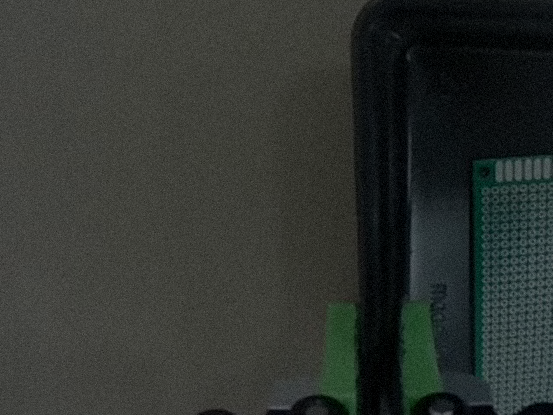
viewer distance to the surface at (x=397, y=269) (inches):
5.2
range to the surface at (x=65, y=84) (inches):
6.3
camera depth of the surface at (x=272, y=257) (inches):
6.6
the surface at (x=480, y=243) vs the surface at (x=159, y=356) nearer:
surface at (x=480, y=243)
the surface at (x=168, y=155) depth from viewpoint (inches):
6.4
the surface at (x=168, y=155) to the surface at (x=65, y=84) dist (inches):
1.3
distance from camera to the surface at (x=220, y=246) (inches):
6.7
